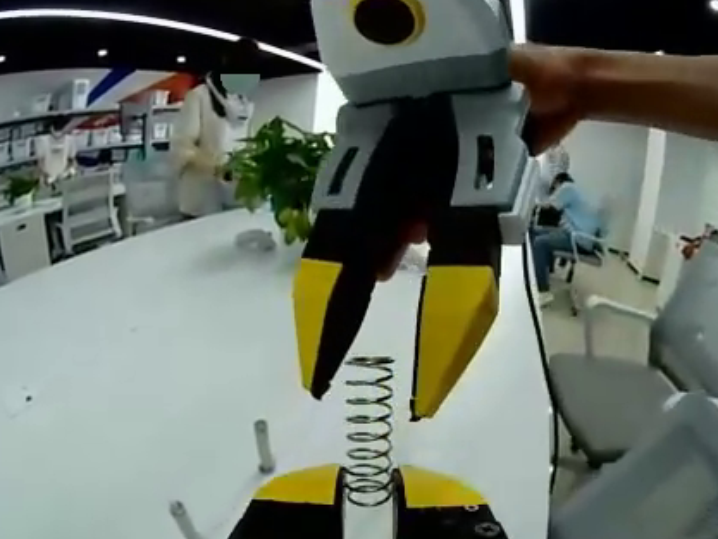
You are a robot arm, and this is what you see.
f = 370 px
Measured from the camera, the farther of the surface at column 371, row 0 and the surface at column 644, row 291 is the surface at column 644, row 291.
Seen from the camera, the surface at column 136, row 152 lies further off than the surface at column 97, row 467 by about 3.899 m.
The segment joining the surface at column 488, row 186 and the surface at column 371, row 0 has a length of 0.082 m.
